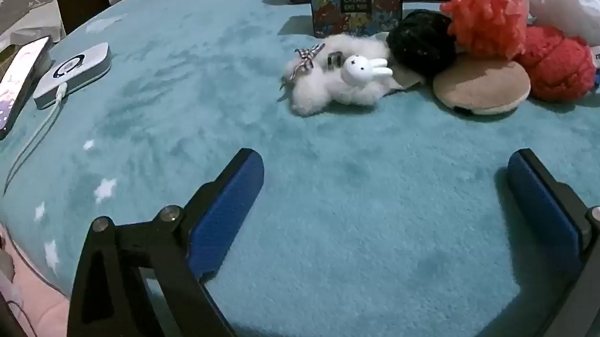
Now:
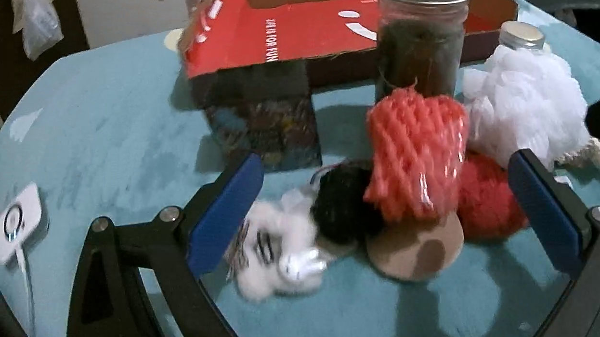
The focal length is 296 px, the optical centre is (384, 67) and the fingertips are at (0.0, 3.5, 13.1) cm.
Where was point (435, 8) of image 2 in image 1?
out of view
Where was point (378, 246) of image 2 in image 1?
[445, 79]
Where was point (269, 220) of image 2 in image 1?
[345, 44]
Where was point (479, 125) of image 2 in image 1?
out of view
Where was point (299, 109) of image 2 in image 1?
out of view
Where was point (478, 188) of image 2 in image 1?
[545, 42]
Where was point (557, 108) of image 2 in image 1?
out of view
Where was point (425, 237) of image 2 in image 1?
[493, 73]
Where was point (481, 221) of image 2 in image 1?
[548, 72]
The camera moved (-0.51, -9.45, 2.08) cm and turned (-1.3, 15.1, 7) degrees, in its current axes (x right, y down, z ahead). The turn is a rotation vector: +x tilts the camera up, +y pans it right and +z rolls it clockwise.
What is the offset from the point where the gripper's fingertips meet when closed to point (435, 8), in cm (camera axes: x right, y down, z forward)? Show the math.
In image 1: out of view, so can't triangulate
Estimated depth: about 15.7 cm
Right of the camera = (x - centre x) * depth / focal length = (435 - 384) * 15.7 / 296 = 2.7 cm
Down from the camera = (y - centre y) * depth / focal length = (8 - 67) * 15.7 / 296 = -3.1 cm
Offset = (right, down, depth) - fingertips = (2.7, -3.1, 15.7) - (0.0, 3.5, 13.1) = (2.7, -6.6, 2.6) cm
Would closing now pinch that exact spot? no
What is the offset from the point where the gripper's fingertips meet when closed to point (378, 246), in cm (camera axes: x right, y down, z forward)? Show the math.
In image 1: (445, 79)
Lens distortion: too large to triangulate
Estimated depth: about 13.7 cm
Right of the camera: about -0.4 cm
Down from the camera: about 9.6 cm
Offset = (right, down, depth) - fingertips = (-0.4, 9.6, 13.7) - (0.0, 3.5, 13.1) = (-0.4, 6.1, 0.6) cm
Would closing now pinch that exact spot? no
